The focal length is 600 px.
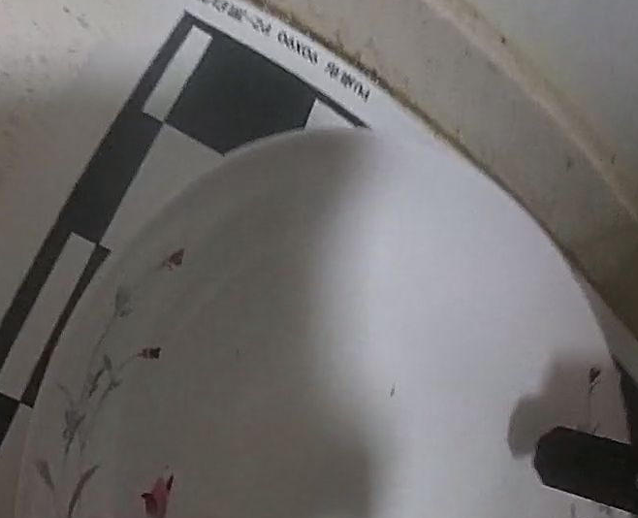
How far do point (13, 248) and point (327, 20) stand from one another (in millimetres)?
143

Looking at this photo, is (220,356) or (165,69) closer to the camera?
(220,356)

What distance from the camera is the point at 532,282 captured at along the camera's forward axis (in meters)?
0.203

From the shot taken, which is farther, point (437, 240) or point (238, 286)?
point (437, 240)

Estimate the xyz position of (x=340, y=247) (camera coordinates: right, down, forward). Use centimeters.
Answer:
(0.6, -0.3, 16.8)

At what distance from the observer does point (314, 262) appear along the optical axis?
0.163 m

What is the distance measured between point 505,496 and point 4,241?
177mm

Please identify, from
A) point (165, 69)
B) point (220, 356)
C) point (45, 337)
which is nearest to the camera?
point (45, 337)

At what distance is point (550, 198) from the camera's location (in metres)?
0.249

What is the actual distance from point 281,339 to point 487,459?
9.0cm

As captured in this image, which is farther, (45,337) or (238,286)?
(238,286)

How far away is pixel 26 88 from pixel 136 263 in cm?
6.5

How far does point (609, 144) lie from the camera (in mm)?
229

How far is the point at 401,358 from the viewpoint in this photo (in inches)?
7.15

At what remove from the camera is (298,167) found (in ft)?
0.497

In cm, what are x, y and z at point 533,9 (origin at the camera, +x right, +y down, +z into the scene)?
(8.3, -9.4, 19.6)

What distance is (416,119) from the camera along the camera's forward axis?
0.225 m

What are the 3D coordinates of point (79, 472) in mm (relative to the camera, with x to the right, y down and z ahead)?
(-46, 41, 102)

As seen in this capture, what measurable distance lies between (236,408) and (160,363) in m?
0.026

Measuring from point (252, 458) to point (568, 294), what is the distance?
133mm

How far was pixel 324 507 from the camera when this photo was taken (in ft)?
0.504

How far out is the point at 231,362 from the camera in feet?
0.477

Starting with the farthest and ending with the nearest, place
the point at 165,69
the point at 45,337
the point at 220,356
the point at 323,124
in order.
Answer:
the point at 323,124 → the point at 165,69 → the point at 220,356 → the point at 45,337
